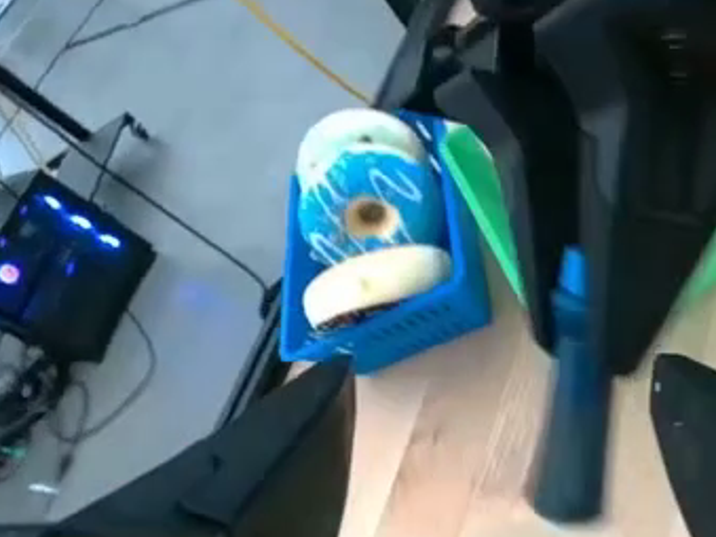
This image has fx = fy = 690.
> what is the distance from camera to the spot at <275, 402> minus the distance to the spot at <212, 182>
About -96.1 inches.
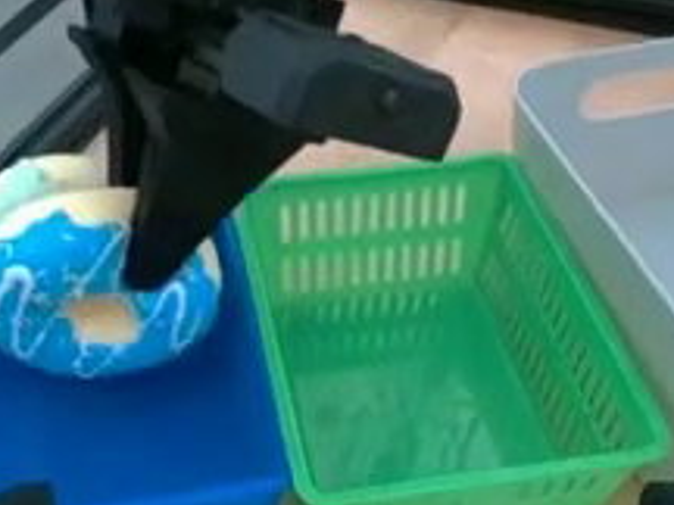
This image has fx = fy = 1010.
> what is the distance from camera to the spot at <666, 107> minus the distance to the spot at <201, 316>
About 3.4 inches.
